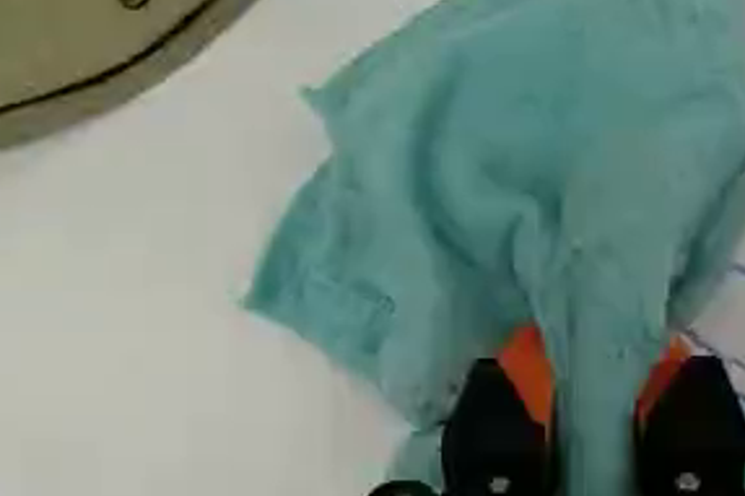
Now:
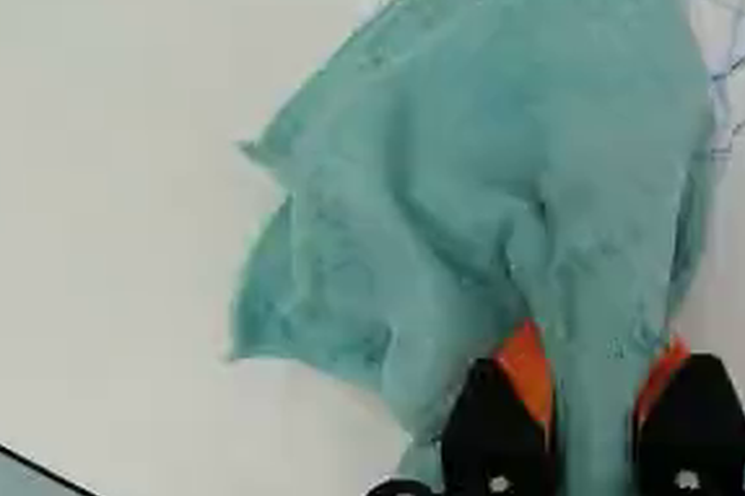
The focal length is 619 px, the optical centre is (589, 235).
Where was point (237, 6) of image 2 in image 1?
hidden
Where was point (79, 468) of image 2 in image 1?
out of view
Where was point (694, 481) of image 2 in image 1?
on the gripper
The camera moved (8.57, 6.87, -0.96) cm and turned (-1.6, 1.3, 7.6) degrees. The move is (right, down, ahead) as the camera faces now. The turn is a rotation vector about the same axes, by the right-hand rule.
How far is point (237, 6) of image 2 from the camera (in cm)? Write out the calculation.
Match in image 1: hidden, so can't triangulate
Estimated depth ≈ 23.3 cm
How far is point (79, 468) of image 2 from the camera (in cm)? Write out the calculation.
Match in image 1: out of view, so can't triangulate
Estimated depth ≈ 20.1 cm
